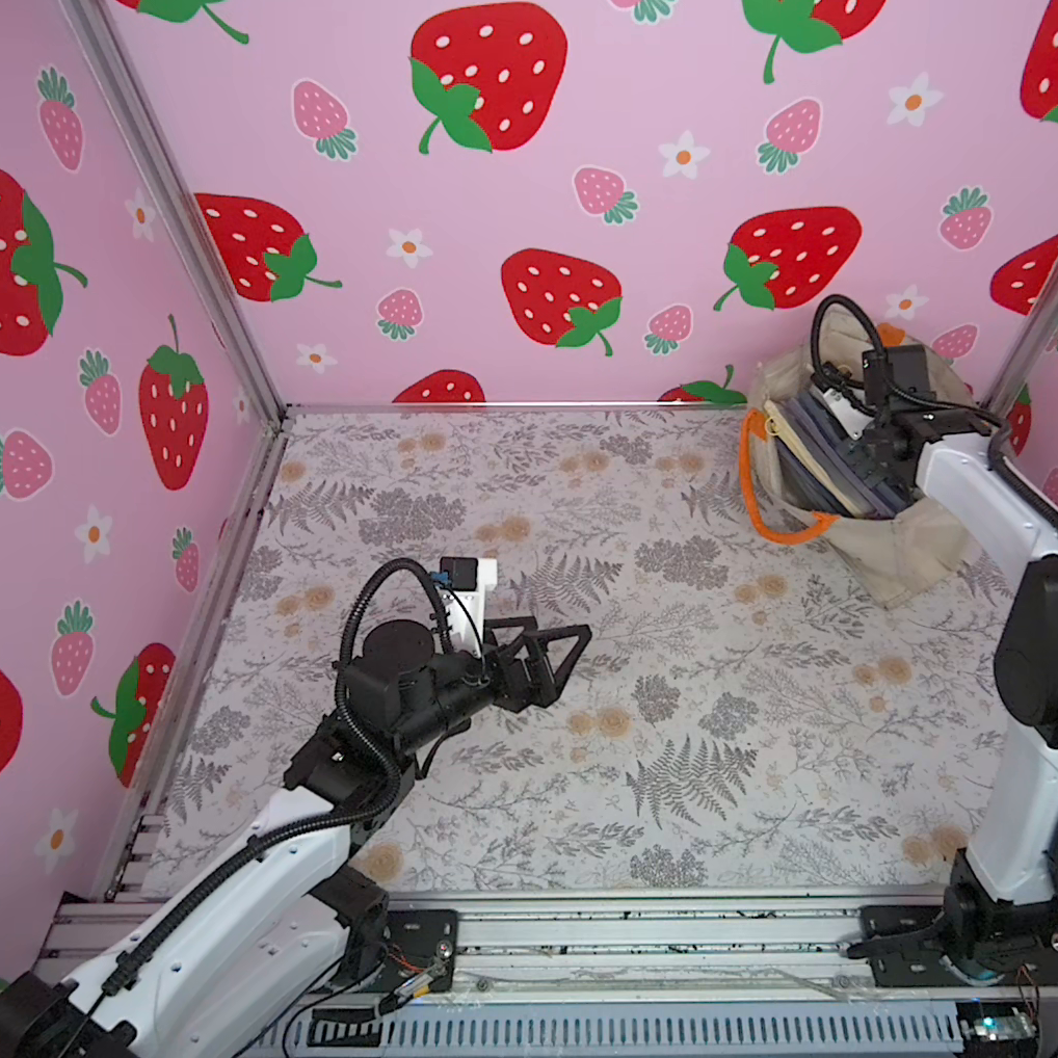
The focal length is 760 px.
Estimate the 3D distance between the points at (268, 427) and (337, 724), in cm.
76.6
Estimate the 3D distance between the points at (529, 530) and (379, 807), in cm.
54.6
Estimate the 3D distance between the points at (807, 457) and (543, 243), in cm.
46.6
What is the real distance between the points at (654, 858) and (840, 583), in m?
0.438
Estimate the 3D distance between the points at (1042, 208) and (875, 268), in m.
0.219
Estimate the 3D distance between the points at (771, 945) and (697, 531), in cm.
51.2
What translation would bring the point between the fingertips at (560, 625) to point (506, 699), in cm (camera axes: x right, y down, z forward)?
-4.6, 5.3, -8.0
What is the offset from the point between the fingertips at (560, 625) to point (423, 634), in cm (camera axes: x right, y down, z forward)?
-10.6, -2.0, -14.9
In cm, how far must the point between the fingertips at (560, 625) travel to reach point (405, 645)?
19.9
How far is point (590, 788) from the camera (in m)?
0.862
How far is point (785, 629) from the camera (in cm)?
98.8
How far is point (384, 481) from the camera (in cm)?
115.0
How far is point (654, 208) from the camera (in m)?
1.012
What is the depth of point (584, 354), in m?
1.196
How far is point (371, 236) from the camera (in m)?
1.040
